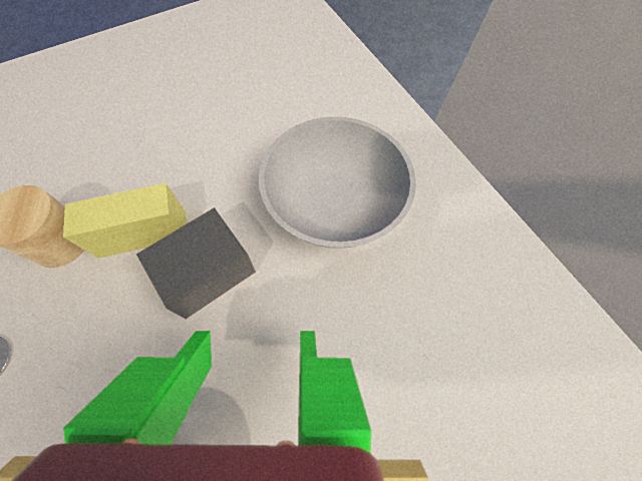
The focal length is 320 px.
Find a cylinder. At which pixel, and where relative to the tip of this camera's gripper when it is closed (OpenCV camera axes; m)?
(29, 226), offset (-0.118, -0.054, 0.012)

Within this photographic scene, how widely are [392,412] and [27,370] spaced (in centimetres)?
18.6

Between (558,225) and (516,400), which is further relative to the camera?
(558,225)

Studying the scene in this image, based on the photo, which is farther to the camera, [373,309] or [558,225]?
[558,225]

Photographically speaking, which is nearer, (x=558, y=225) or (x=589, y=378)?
(x=589, y=378)

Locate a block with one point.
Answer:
[196, 264]

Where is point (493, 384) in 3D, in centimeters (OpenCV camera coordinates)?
(8.4, 7.1, 16.6)

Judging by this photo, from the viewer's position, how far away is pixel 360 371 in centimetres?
16.5

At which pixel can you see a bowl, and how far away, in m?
(337,181), 0.206 m

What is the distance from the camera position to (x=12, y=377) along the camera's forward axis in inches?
6.06

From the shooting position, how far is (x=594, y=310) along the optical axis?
0.184 meters

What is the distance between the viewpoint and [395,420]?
0.157 m

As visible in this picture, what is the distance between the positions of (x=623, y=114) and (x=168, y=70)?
52.2 centimetres

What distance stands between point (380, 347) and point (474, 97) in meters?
0.586

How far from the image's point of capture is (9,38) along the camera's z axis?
160.5 centimetres

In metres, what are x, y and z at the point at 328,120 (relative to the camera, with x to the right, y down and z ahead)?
(0.004, -0.072, 0.195)

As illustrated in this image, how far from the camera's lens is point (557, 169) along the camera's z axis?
0.530 meters

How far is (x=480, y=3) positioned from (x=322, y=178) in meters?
2.210

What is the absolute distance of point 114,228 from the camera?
161mm

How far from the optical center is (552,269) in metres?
0.193
